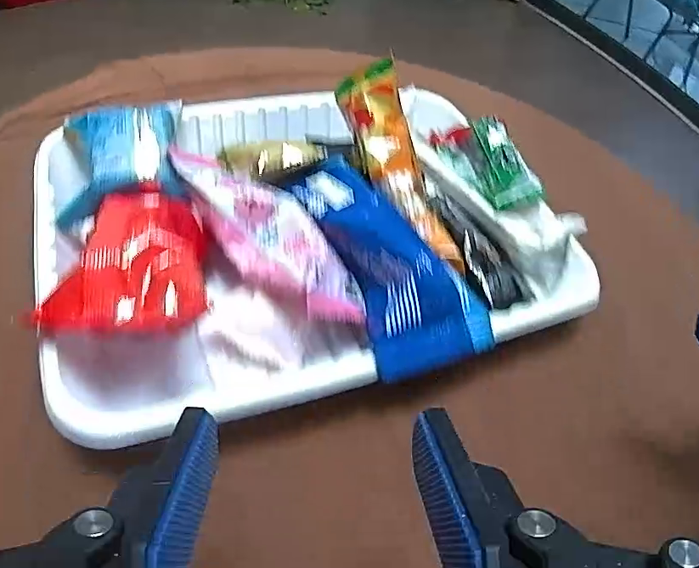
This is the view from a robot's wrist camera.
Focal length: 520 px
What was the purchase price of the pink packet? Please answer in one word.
Unknown
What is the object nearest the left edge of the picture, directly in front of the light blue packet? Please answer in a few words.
A shiny red packet
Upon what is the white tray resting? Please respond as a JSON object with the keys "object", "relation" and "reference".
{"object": "white tray", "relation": "on", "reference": "brown surface"}
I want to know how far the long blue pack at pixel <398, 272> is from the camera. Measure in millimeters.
Its depth is about 252 millimeters.
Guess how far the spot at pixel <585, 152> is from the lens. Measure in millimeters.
Its depth is about 503 millimeters.
